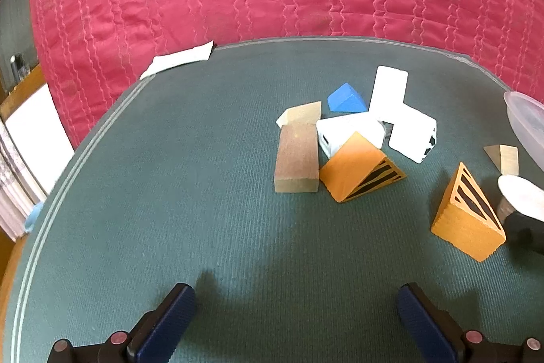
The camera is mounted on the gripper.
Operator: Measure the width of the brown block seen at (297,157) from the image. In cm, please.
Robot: 3 centimetres.
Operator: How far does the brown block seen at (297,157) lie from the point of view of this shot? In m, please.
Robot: 0.15 metres.
